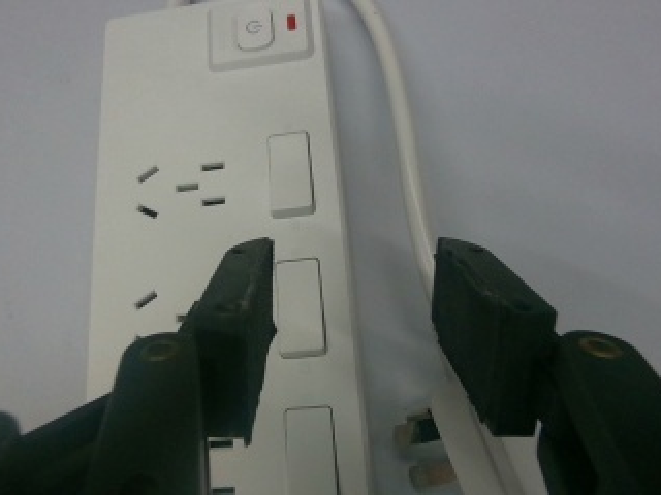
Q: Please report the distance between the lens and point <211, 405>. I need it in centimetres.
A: Around 7.3 centimetres
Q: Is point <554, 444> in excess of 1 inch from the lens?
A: Yes
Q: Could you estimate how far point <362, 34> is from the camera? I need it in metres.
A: Around 0.186 metres
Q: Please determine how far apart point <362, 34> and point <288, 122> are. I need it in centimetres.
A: Around 6.3 centimetres
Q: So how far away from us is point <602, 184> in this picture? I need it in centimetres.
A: Around 16.1 centimetres
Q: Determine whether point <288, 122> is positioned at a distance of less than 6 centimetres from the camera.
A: No
